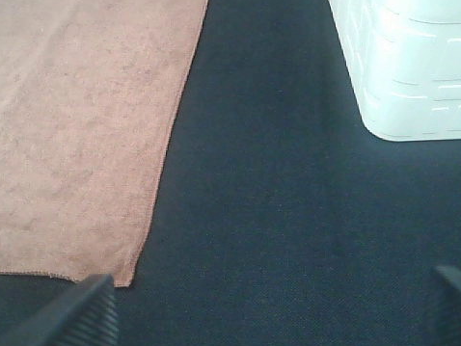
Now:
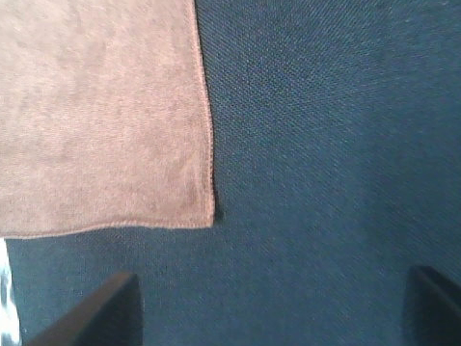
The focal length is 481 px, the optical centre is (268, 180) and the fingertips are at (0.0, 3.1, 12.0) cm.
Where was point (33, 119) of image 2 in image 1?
[14, 200]
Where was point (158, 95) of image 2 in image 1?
[118, 207]
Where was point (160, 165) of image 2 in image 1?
[102, 246]
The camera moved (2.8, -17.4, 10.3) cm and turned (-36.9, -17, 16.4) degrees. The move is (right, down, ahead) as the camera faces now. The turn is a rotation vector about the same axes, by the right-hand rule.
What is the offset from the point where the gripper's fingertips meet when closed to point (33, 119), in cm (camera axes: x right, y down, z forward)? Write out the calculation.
Match in image 1: (14, 200)
Lens distortion: small
Without the rotation = (14, 200) rotated by (36.9, 17, -16.4) degrees = (124, -69)
Parallax in y = -69 - 119 = -188 px
Pixels from centre = -69 - 180 = -249 px
Depth = (focal length * move down - pixels from centre * move ahead) / parallax = (481 * (-17.4) - (-249) * 10.3) / (-188) = (-8369.4 - (-2564.7)) / (-188) = -5804.7 / (-188) = 30.9 cm
Right of the camera ~ -14.9 cm
Down from the camera ~ -3.8 cm
From the fingertips = (right, down, depth) - fingertips = (-14.9, -3.8, 30.9) - (0.0, 3.1, 12.0) = (-14.9, -6.9, 18.9) cm
Would closing now pinch that exact spot? no
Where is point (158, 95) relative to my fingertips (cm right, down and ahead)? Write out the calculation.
Match in image 1: (118, 207)
Lens distortion: small
Without the rotation = (118, 207) rotated by (36.9, 17, -16.4) degrees = (222, -102)
Parallax in y = -102 - 95 = -197 px
Pixels from centre = -102 - 180 = -282 px
Depth = (focal length * move down - pixels from centre * move ahead) / parallax = (481 * (-17.4) - (-282) * 10.3) / (-197) = (-8369.4 - (-2904.6)) / (-197) = -5464.8 / (-197) = 27.7 cm
Right of the camera = (x - centre x) * depth / focal length = (158 - 268) * 27.7 / 481 = -6.3 cm
Down from the camera = (y - centre y) * depth / focal length = (95 - 180) * 27.7 / 481 = -4.9 cm
From the fingertips = (right, down, depth) - fingertips = (-6.3, -4.9, 27.7) - (0.0, 3.1, 12.0) = (-6.3, -8.0, 15.7) cm
Would closing now pinch that exact spot? no
